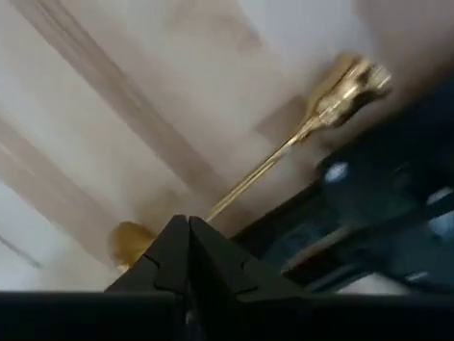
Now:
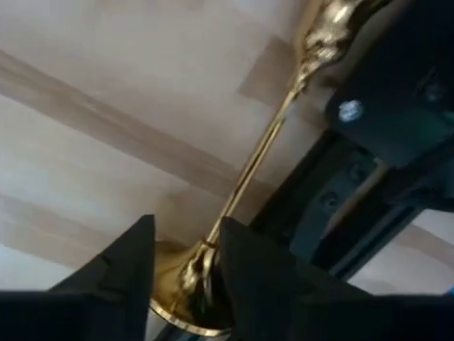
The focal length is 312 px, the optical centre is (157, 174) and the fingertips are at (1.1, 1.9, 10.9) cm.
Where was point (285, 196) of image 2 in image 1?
[262, 226]
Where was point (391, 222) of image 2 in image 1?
[345, 274]
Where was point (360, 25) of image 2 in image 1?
[360, 106]
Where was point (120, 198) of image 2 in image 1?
[127, 181]
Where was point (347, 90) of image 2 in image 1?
[339, 155]
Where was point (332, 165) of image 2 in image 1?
[306, 213]
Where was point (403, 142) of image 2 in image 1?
[367, 212]
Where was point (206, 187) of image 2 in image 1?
[199, 193]
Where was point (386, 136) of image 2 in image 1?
[356, 203]
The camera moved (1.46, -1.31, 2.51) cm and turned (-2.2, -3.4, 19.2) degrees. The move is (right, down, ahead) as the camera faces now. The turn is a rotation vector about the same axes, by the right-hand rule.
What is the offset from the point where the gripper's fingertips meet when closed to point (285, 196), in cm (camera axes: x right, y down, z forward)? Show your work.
Same point in image 1: (262, 226)
Lens distortion: small
Corrected for the turn = (262, 226) rotated by (2.2, 3.4, -19.2) degrees = (292, 174)
Shift in y = 174 − 196 = -22 px
Pixels from centre = 174 − 174 = 0 px
Depth = (focal length × move down − pixels from centre × move ahead) / shift = (312 × (-1.31) − 0 × 2.51) / (-22) = (-408.72 − 0) / (-22) = -408.72 / (-22) = 18.6 cm
Right of the camera = (x − centre x) × depth / focal length = (285 − 157) × 18.6 / 312 = 7.6 cm
Down from the camera = (y − centre y) × depth / focal length = (196 − 174) × 18.6 / 312 = 1.3 cm
Offset = (right, down, depth) − fingertips = (7.6, 1.3, 18.6) − (1.1, 1.9, 10.9) = (6.5, -0.6, 7.7) cm
Would the fingertips close on that exact spot? no
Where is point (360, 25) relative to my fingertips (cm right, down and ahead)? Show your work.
Same point in image 1: (360, 106)
Lens distortion: small
Corrected for the turn = (360, 106) rotated by (2.2, 3.4, -19.2) degrees = (352, 21)
Shift in x = 352 − 360 = -8 px, too small to triangulate
Depth by eye ≈ 13.7 cm
Right of the camera = (x − centre x) × depth / focal length = (360 − 157) × 13.7 / 312 = 8.9 cm
Down from the camera = (y − centre y) × depth / focal length = (25 − 174) × 13.7 / 312 = -6.5 cm
Offset = (right, down, depth) − fingertips = (8.9, -6.5, 13.7) − (1.1, 1.9, 10.9) = (7.8, -8.4, 2.8) cm
Would the fingertips close on that exact spot? no
